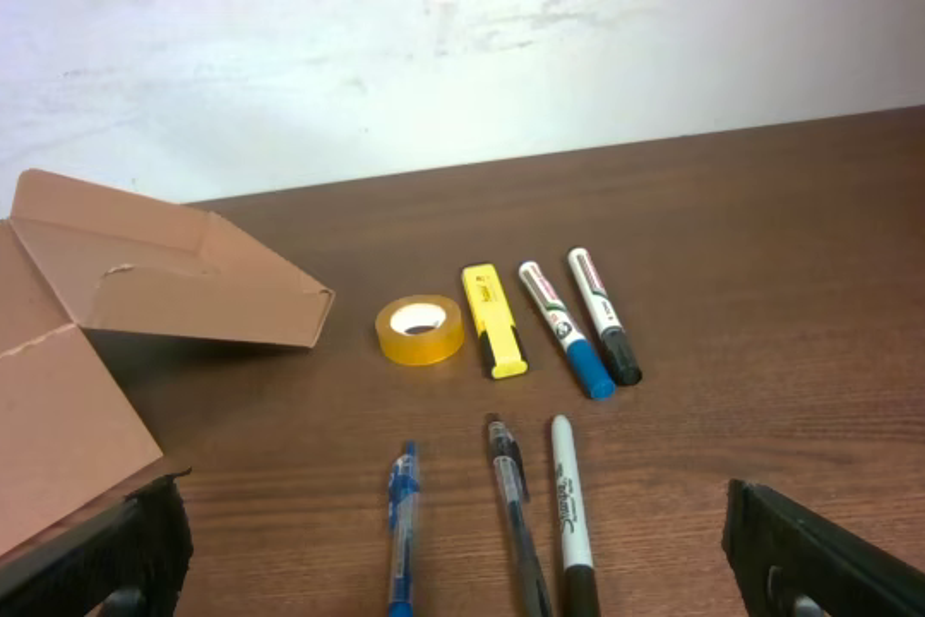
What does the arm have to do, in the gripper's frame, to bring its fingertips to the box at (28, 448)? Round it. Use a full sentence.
The TCP reaches the box at (28, 448) after a tool-frame translation of 21 centimetres left, 10 centimetres down and 14 centimetres forward.
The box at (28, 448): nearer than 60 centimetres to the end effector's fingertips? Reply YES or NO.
YES
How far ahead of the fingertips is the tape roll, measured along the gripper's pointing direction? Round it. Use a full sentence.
Along the gripper's pointing direction, the tape roll lies ahead of the fingertips by 27 centimetres.
